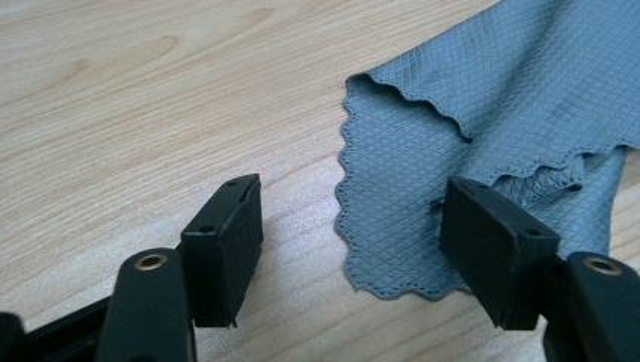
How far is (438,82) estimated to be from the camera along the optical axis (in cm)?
14.0

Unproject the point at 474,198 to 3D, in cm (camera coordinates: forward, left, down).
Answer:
(7.7, -3.6, 0.4)

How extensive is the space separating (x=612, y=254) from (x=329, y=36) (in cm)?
13.8

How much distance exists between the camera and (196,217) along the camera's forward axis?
72 millimetres

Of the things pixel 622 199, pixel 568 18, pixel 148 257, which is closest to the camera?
pixel 148 257

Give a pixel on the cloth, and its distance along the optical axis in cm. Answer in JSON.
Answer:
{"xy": [489, 91], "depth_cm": 13.7}

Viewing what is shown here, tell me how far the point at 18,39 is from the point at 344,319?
0.643 ft

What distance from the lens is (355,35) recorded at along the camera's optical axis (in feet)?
0.528

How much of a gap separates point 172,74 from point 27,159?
6.4cm

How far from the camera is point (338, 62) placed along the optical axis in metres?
0.151

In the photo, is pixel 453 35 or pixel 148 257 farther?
pixel 453 35

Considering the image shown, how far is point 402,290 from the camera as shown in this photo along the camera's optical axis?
0.100 metres

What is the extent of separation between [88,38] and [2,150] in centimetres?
6.7

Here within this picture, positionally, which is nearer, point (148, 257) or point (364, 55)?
point (148, 257)

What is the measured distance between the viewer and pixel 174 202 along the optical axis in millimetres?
114

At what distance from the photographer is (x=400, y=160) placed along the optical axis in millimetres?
124

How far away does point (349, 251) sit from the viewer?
0.106 m

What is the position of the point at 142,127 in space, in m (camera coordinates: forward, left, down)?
(0.131, 0.071, -0.022)
